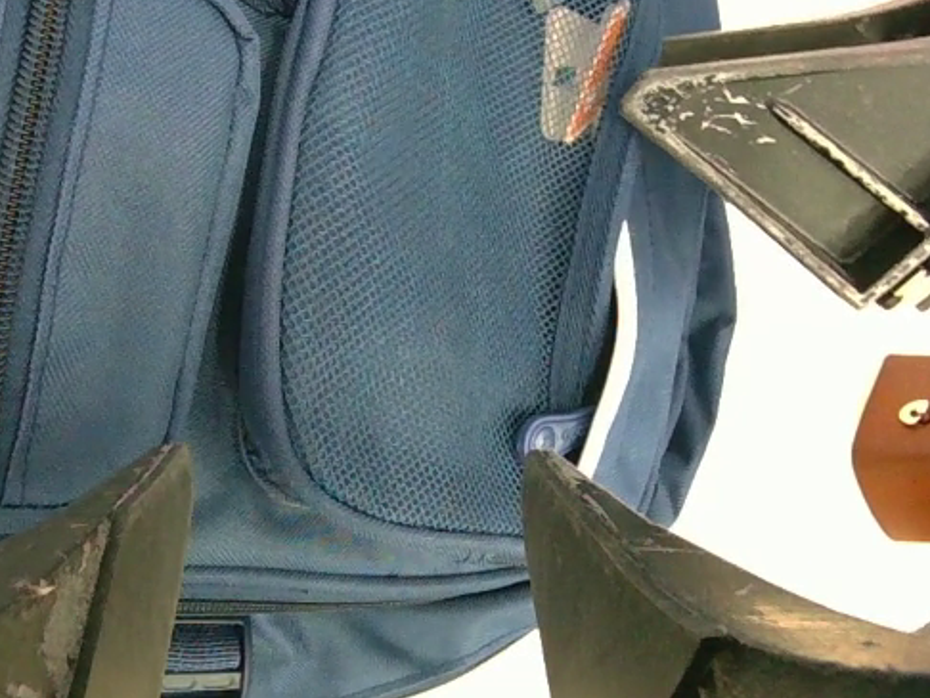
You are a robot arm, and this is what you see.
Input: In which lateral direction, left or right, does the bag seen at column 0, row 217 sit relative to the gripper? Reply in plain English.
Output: To center on the bag seen at column 0, row 217, the arm must translate left.
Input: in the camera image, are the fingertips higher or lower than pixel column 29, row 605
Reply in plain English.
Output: In the camera image, the fingertips appear higher than pixel column 29, row 605.
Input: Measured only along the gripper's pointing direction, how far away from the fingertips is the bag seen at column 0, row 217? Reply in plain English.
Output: The approach-axis offset between the TCP and the bag seen at column 0, row 217 is 0.033 metres.
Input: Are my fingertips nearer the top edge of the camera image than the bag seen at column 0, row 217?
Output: No.
